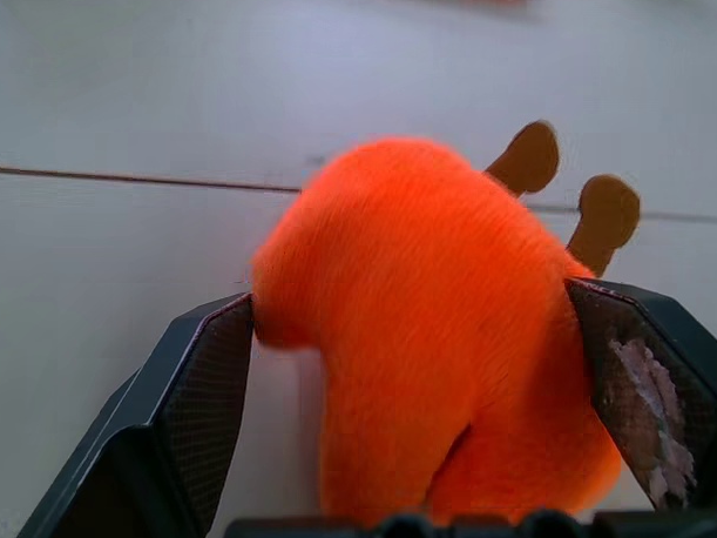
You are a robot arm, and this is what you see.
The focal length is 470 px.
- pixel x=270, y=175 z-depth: 151mm
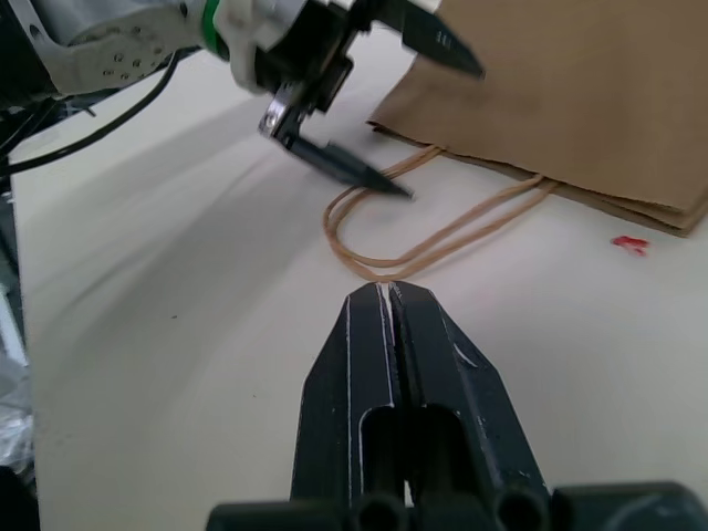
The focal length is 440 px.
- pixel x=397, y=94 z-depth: 291mm
